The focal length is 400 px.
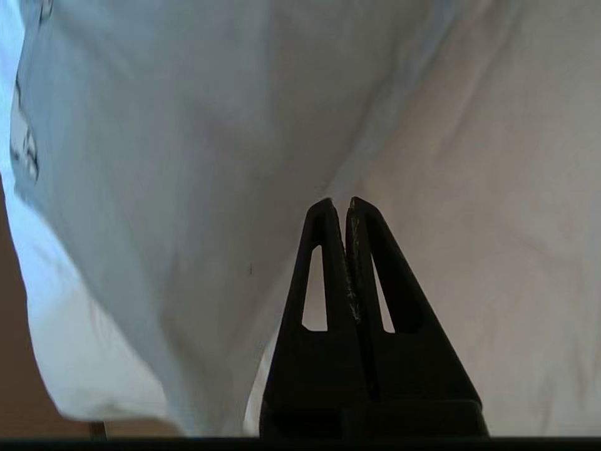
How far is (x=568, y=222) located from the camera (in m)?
0.26

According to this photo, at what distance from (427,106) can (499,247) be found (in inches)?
4.60

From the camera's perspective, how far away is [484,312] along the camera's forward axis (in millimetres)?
284

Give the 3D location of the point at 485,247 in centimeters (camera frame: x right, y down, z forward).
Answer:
(13.1, 1.6, 28.3)

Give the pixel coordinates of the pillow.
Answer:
[163,156]

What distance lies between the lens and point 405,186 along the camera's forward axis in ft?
1.02

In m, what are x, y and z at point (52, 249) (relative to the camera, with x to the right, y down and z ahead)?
(-0.315, 0.031, 0.524)

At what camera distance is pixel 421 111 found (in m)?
0.31

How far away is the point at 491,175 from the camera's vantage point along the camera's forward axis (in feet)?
0.92

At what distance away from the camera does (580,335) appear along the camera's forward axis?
25.6cm

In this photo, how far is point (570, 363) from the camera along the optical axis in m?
0.26

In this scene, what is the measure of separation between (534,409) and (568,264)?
0.11 m

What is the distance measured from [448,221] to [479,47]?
0.417ft

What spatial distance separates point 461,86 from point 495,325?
0.570ft

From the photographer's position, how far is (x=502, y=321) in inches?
10.97
